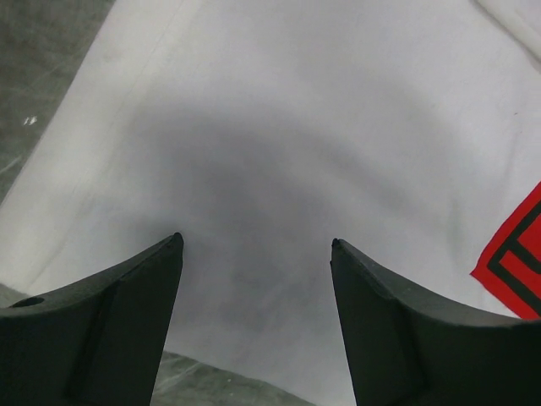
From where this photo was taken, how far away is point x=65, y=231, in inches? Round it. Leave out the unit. 6
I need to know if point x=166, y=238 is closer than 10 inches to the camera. yes
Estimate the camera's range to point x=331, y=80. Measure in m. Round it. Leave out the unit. 0.14
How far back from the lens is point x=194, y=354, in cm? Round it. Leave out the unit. 17
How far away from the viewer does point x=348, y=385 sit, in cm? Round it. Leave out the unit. 20
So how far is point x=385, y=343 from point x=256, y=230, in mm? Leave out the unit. 89
